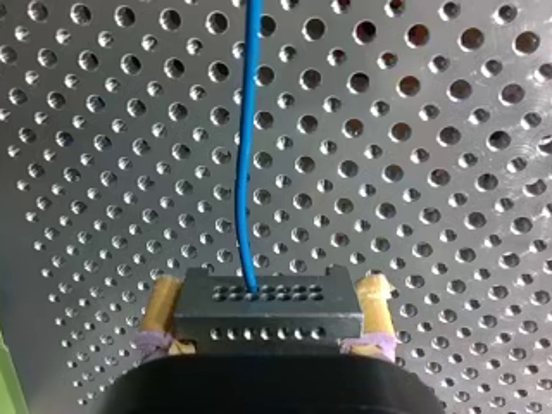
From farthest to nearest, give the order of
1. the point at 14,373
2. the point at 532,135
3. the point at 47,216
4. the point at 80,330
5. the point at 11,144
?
the point at 14,373 > the point at 80,330 > the point at 47,216 > the point at 11,144 > the point at 532,135

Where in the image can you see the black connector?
(266, 302)

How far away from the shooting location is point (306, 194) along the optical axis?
0.25m

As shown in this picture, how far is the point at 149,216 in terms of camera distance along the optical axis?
0.28 m

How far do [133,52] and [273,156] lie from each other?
0.08 metres

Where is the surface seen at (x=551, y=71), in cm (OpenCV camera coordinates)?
(10.7, -5.2, 20.7)

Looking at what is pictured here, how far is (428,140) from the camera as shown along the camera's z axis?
226mm

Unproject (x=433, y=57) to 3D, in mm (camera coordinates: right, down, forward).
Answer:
(62, -59, 209)

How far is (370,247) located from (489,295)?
0.07 meters

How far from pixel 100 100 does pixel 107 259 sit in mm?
93

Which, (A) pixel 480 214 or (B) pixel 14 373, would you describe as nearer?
(A) pixel 480 214

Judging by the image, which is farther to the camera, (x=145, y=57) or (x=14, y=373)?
(x=14, y=373)

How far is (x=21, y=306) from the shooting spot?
32.8 centimetres

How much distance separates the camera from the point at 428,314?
0.906 feet

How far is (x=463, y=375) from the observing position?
0.29m

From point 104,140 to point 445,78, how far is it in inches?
6.35

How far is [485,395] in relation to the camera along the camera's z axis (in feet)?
0.98

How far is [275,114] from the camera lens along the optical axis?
232 millimetres
